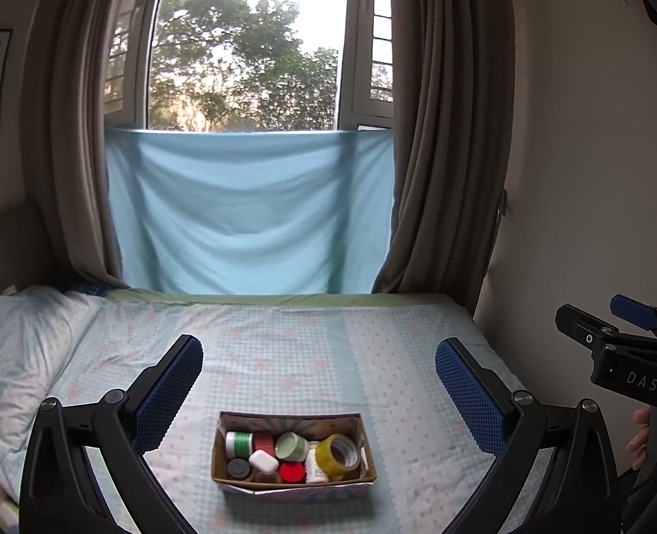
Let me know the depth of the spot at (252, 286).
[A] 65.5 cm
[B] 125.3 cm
[B]
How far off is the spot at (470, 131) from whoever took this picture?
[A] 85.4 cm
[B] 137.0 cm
[A]
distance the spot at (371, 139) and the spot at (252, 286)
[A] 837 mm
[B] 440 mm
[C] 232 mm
[A]
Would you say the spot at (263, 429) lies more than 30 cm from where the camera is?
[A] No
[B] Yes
[B]
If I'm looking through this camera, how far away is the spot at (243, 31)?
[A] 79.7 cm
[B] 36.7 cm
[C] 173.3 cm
[A]
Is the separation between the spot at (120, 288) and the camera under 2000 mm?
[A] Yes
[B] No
[A]
